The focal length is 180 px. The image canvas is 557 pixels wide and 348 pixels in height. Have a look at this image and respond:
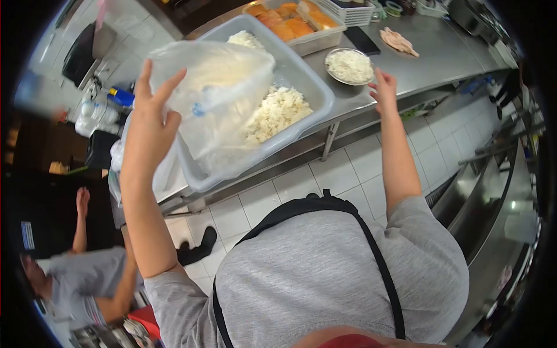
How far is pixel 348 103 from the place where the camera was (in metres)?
0.443

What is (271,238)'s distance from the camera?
8.67 inches

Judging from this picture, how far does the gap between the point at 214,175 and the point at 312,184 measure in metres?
1.017

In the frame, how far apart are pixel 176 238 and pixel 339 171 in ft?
5.154

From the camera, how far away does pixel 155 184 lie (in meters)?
0.539

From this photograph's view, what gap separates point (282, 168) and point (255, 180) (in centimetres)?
23.2

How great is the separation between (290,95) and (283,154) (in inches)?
15.82

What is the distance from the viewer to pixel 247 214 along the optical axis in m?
1.380

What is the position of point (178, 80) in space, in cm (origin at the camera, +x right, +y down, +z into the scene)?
(-12.5, -12.0, 17.4)

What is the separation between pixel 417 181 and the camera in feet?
0.861

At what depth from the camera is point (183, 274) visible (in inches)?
9.34

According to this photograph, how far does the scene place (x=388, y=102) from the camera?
29.9 cm

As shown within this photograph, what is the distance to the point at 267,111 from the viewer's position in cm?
45.3

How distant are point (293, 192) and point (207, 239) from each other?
0.862 metres

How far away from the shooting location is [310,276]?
0.163m

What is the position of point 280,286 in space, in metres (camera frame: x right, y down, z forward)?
(0.003, 0.116, 0.163)

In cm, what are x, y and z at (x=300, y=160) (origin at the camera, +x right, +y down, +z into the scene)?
(15.9, -11.0, 124.3)
